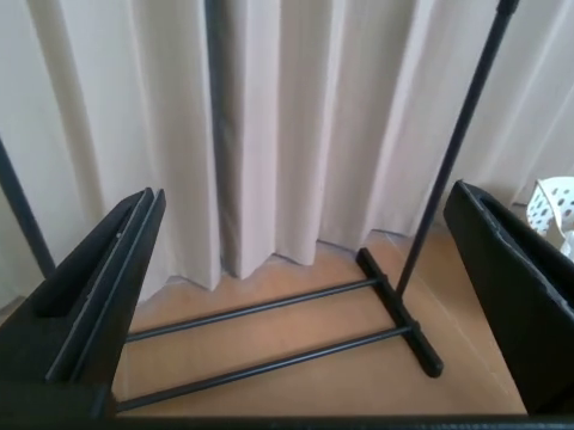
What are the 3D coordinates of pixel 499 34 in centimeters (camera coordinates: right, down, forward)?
(32.4, -27.7, 60.3)

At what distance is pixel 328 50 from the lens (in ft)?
2.414

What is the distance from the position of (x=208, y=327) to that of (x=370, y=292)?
1.478 ft

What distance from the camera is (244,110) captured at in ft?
2.440

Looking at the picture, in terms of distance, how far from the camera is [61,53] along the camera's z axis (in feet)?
1.931

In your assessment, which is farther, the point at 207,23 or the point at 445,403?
the point at 445,403

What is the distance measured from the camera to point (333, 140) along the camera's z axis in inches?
38.57

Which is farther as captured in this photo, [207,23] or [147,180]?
[147,180]

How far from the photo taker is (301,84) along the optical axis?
0.791m

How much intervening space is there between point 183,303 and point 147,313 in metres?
0.093

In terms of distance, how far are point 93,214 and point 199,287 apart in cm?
36.8

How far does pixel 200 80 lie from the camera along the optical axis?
688 millimetres

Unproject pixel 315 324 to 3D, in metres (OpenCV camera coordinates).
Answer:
(0.071, 0.280, 1.012)

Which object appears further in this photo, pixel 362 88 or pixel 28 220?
pixel 362 88

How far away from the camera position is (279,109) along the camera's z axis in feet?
2.767

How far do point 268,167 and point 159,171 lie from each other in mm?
242

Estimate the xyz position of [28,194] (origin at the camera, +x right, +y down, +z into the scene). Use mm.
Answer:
(-510, -42, 750)

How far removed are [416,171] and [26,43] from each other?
92.9 cm

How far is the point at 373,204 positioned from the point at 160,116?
1.996 feet

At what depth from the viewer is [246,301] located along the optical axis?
105.2cm

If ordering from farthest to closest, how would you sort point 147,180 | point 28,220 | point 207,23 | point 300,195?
point 300,195
point 147,180
point 207,23
point 28,220

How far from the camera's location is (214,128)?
0.789 meters

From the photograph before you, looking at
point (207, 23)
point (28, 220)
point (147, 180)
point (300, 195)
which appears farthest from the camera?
point (300, 195)
